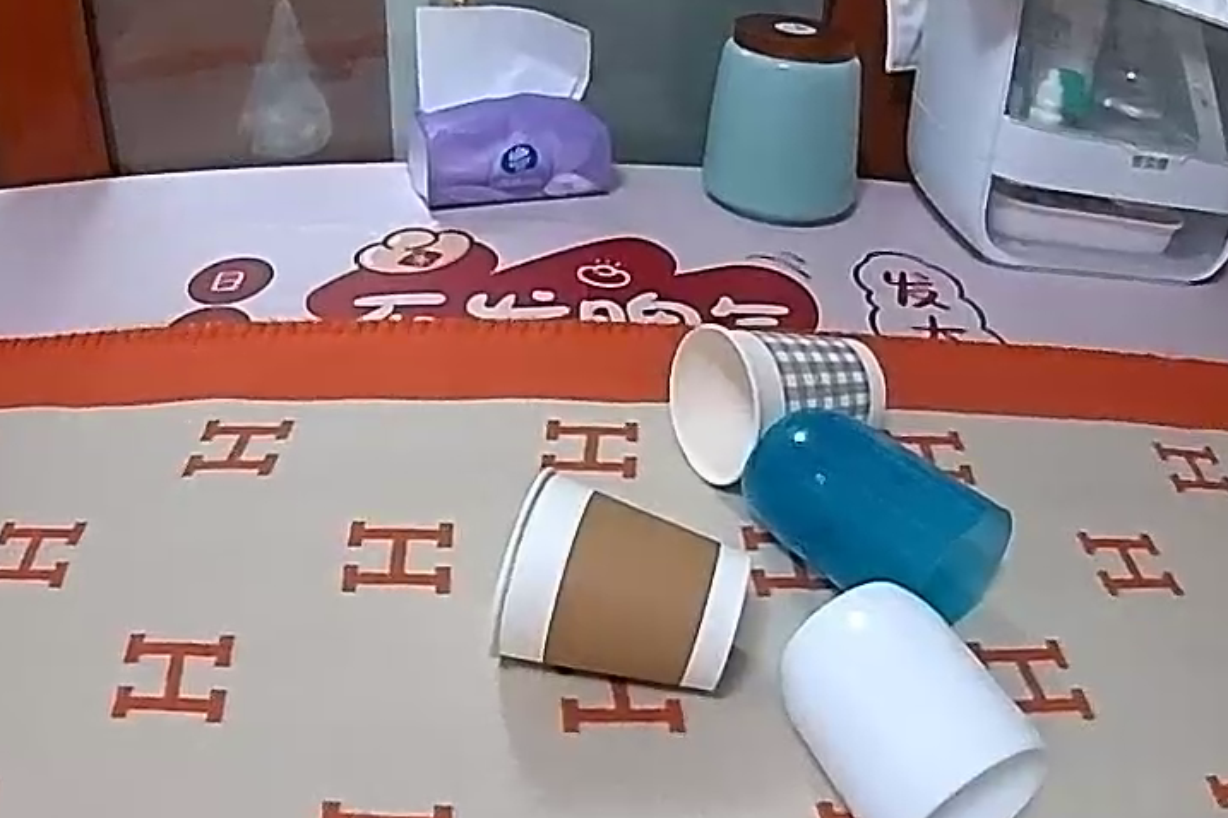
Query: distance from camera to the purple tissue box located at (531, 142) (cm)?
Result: 70.2 cm.
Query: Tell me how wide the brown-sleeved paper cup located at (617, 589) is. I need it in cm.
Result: 8.4 cm.
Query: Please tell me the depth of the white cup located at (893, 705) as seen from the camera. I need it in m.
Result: 0.324 m.
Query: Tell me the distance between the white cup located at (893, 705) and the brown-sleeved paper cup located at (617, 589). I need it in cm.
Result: 10.3 cm.
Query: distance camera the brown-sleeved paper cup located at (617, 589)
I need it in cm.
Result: 36.4 cm.
